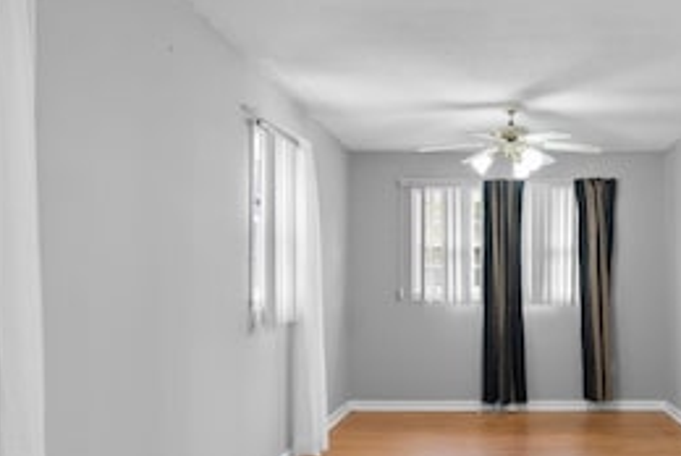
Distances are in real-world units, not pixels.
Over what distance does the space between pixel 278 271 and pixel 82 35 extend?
246 cm

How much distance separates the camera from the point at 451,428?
6592mm

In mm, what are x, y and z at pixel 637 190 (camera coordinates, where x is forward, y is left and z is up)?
(7311, -2777, 358)

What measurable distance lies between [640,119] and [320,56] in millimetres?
2639

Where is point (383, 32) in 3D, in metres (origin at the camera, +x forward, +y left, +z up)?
(4.11, -0.24, 0.95)

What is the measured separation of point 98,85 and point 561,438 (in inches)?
173

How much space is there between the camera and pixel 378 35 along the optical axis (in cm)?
416

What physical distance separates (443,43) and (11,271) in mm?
2603

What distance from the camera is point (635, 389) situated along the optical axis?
7224mm

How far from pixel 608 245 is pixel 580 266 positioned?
13.0 inches

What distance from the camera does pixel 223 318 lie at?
168 inches

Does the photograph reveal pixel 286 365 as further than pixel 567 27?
Yes

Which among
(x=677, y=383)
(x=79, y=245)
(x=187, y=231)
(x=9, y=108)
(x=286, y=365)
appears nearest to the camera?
(x=9, y=108)

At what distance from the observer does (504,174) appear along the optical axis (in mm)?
7439

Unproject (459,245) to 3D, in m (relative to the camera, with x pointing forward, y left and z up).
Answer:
(7.58, -1.14, -0.16)

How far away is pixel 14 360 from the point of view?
2.24 metres

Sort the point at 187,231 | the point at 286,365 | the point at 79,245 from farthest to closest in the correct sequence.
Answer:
the point at 286,365 > the point at 187,231 > the point at 79,245

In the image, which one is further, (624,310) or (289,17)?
(624,310)

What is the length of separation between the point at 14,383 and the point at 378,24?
96.2 inches

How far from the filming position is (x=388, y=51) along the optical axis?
14.5 feet

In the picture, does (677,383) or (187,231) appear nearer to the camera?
(187,231)

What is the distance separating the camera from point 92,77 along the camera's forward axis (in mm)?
3017

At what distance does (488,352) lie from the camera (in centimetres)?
742
